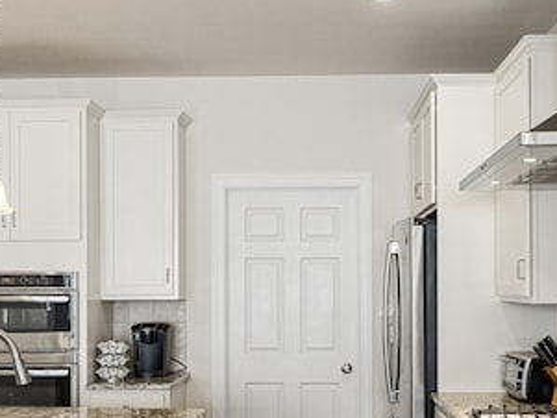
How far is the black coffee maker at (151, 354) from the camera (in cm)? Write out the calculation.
Endpoints: (151, 322), (151, 378)
Real size ~ 33.2 cm
Size in the image = 378 - 322 = 56 px
Focal length ~ 740 px
Depth = focal length * real size / size in the image = 740 * 33.2 / 56 = 438.7 cm
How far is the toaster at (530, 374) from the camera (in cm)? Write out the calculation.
Endpoints: (528, 351), (528, 403)
Real size ~ 23.1 cm
Size in the image = 403 - 351 = 52 px
Depth = focal length * real size / size in the image = 740 * 23.1 / 52 = 328.7 cm
